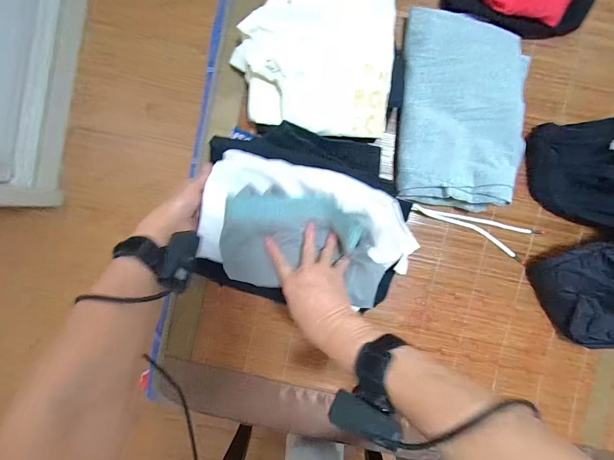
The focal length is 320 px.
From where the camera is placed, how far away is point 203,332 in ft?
1.826

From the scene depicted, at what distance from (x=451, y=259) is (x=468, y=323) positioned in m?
0.117

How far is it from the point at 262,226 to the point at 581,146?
0.514m

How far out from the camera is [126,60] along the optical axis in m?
1.002

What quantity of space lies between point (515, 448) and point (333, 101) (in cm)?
44.2

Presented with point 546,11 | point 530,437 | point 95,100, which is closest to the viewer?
point 530,437

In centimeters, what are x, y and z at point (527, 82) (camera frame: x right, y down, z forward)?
(35.0, -23.4, 51.4)

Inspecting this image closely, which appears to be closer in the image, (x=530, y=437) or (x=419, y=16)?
(x=530, y=437)

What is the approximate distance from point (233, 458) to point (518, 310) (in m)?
0.716

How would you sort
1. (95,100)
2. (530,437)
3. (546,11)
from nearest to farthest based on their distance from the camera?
(530,437)
(546,11)
(95,100)

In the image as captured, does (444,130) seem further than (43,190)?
No

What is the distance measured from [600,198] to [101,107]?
1281mm

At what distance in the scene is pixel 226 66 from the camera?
21.20 inches

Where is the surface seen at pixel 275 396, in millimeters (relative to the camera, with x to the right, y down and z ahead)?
(-53, 284, 554)

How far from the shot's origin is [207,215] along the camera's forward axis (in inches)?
17.93

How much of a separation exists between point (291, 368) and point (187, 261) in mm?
301

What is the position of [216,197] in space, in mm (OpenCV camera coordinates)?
(-124, -45, 445)

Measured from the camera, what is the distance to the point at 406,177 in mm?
498

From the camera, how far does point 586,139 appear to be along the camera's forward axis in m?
0.510

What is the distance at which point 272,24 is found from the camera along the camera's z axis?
0.490m

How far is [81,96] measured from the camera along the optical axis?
3.316 feet

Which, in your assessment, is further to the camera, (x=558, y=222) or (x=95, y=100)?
(x=95, y=100)

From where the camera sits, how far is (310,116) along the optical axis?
0.480 metres
